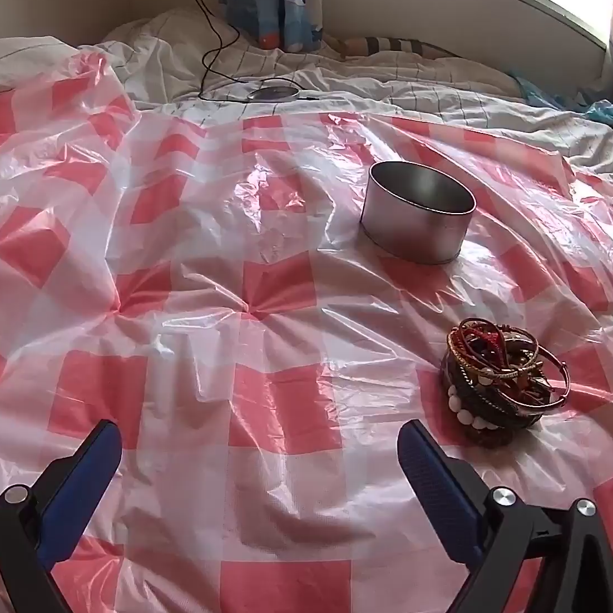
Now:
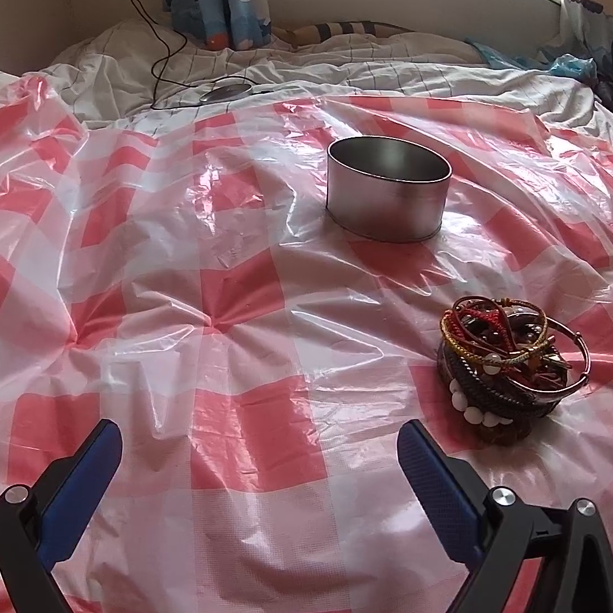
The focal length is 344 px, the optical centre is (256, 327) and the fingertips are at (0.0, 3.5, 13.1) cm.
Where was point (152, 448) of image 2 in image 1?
[194, 409]
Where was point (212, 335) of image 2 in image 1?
[249, 320]
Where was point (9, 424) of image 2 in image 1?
[57, 376]
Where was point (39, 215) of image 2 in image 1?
[95, 188]
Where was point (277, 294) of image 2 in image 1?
[311, 293]
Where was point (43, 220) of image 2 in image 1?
[97, 192]
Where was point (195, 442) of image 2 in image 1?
[234, 407]
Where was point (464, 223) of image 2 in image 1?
[480, 253]
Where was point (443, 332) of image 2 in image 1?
[448, 345]
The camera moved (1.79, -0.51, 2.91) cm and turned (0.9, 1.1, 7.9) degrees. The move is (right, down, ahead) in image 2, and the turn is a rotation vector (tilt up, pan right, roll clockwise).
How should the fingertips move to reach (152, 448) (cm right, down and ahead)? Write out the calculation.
Same point in image 1: (194, 409)
Lens distortion: too large to triangulate
Depth by eye ≈ 14.3 cm
Right of the camera ≈ -4.7 cm
Down from the camera ≈ 5.4 cm
From the fingertips = (right, down, depth) - fingertips = (-4.7, 5.4, 14.3) - (0.0, 3.5, 13.1) = (-4.7, 1.9, 1.2) cm
If I closed now, would that point be between the fingertips? no
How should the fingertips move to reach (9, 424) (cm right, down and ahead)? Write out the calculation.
Same point in image 1: (57, 376)
Lens distortion: too large to triangulate
Depth by eye ≈ 14.7 cm
Right of the camera ≈ -13.6 cm
Down from the camera ≈ 5.3 cm
From the fingertips = (right, down, depth) - fingertips = (-13.6, 5.3, 14.7) - (0.0, 3.5, 13.1) = (-13.6, 1.8, 1.6) cm
If I closed now, would that point be between the fingertips? no
